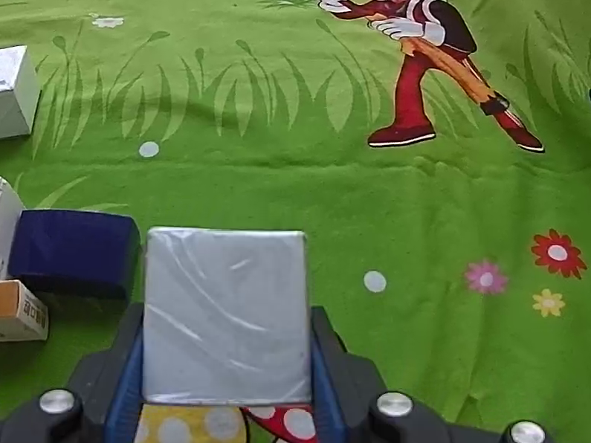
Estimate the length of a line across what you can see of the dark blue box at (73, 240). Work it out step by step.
Physical size ≈ 3.4 cm
Edges: (70, 295), (76, 210)
Size in pixels = √((76 - 70)² + (295 - 210)²) = 85 px
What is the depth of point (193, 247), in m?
0.112
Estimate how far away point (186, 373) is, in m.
0.098
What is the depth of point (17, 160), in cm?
22.2
